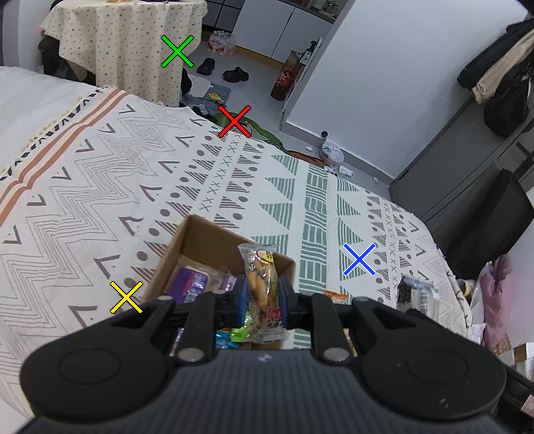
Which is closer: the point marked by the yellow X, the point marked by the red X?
It's the point marked by the yellow X.

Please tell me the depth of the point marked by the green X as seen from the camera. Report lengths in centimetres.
Depth: 64.4 centimetres.

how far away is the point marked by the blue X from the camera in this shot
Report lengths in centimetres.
It's 50.5 centimetres away.

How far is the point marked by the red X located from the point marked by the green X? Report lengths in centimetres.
I get 77.7 centimetres.

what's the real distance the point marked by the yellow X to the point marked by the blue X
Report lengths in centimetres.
roughly 45.0 centimetres

